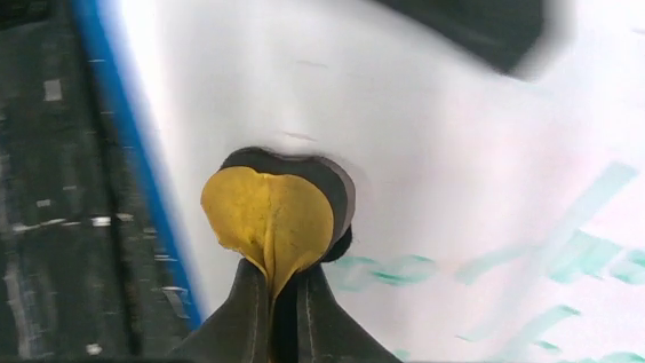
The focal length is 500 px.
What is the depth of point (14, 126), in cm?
28.0
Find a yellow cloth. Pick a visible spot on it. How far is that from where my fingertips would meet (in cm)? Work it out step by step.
Where the fingertips would meet: pixel (266, 265), depth ≈ 14.9 cm
Yellow cloth: pixel (265, 210), depth ≈ 11.7 cm
Ahead = object depth - fingertip depth = 11.7 - 14.9 = -3.2 cm
Right of the fingertips ≈ 0.2 cm
Down from the fingertips ≈ -1.7 cm
Straight-line distance = √(ahead² + right² + down²) = √((-3.2)² + 0.2² + (-1.7)²) = 3.6 cm
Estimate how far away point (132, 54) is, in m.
0.121
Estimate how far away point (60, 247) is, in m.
0.287
